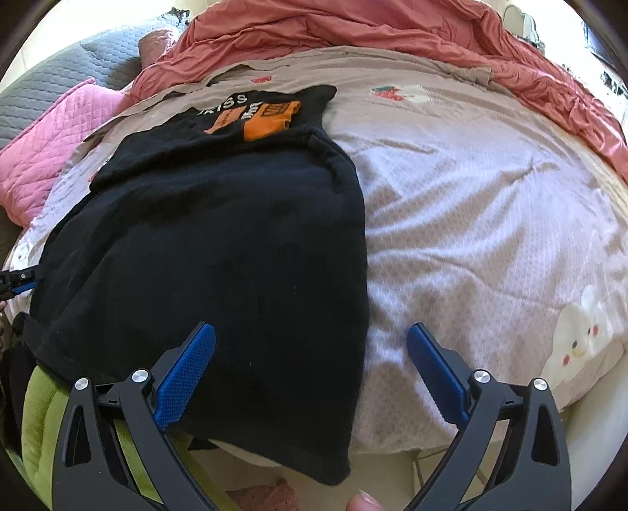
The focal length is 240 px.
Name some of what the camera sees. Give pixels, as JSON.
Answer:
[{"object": "salmon quilt", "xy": [353, 35]}, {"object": "pink pillow", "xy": [42, 157]}]

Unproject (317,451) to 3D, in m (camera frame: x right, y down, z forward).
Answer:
(0.003, 0.089, 0.086)

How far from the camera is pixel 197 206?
0.165 metres

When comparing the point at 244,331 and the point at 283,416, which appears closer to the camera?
the point at 283,416

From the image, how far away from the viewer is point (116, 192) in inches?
8.70

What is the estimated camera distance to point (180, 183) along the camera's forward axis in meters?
0.181

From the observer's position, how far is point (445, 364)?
0.074 meters

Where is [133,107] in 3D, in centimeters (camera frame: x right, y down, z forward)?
(-54.0, -46.0, 46.7)

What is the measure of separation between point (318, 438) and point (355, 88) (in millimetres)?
434

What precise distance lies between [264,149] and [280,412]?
0.220 meters

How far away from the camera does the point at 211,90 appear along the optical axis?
0.455 meters

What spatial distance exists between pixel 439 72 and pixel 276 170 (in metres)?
0.554

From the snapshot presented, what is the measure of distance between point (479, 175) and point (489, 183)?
0.042 feet

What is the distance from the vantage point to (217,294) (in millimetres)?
128

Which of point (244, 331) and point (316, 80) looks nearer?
point (244, 331)

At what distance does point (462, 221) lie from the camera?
13.2 centimetres

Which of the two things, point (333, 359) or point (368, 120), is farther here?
point (368, 120)

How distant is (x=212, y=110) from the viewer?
0.337m
